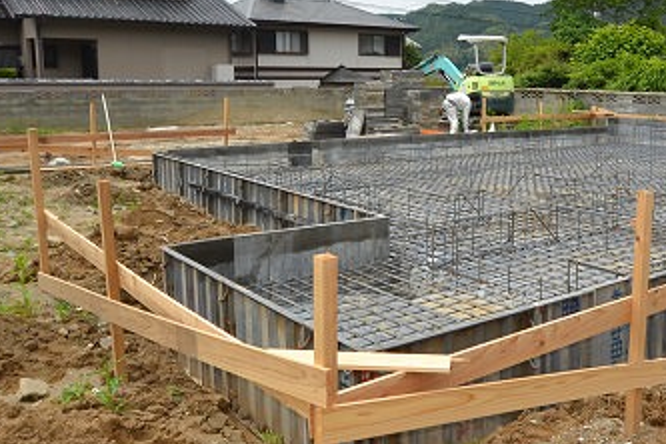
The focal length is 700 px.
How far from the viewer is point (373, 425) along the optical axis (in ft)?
8.77

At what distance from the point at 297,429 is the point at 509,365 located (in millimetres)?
1094

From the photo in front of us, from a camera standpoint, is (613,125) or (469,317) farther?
(613,125)

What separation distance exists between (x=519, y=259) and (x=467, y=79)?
11752mm

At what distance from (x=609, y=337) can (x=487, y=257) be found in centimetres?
200

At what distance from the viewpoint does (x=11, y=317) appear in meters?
5.81

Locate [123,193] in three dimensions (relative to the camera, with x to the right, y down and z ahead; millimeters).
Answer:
(-2751, -444, 10560)

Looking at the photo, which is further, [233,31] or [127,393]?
[233,31]

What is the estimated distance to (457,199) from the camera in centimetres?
760

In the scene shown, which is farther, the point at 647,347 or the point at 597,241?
the point at 597,241

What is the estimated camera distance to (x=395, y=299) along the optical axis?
5185 millimetres

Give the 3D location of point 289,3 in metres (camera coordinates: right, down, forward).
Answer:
(-1.71, -9.58, 31.12)

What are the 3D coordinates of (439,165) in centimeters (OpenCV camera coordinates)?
(171, -90, 1096)

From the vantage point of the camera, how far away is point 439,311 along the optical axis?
16.0 ft

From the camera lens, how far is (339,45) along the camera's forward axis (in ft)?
96.3

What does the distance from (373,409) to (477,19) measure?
59.0 m

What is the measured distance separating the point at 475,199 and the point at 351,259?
2799 mm

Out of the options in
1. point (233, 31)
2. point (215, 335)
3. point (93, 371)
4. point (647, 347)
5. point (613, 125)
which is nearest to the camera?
point (215, 335)

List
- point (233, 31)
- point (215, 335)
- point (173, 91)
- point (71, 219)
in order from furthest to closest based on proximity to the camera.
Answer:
point (233, 31), point (173, 91), point (71, 219), point (215, 335)

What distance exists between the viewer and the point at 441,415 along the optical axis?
2787mm

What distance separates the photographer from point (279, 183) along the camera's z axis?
941 centimetres

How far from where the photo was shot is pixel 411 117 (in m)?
17.7

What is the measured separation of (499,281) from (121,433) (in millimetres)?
2754
